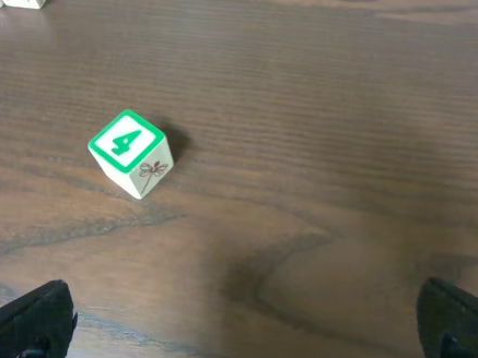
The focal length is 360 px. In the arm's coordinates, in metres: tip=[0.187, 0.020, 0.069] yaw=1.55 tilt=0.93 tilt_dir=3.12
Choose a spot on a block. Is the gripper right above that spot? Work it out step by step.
Block: pixel (129, 150)
Going straight down, the gripper lands at: (238, 334)
Gap right in the picture ≈ -0.055 m
Gap up in the picture ≈ 0.081 m
Picture right, in the arm's axes = (cos(yaw), sin(yaw)) = (cos(1.55), sin(1.55)) = (0.021, 1.000)
Picture up, in the arm's axes = (-sin(yaw), cos(yaw)) = (-1.000, 0.021)
Move = gap right × picture right + gap up × picture up = -0.055 × (0.021, 1.000) + 0.081 × (-1.000, 0.021) = (-0.082, -0.053) m
Goal = tip + move = (0.187, 0.020) + (-0.082, -0.053) = (0.105, -0.033) m
Length of the move = √((-0.082)² + (-0.053)²) = 0.098 m
Lined up (within 0.02 m)? 0.098 ≥ 0.02, so no
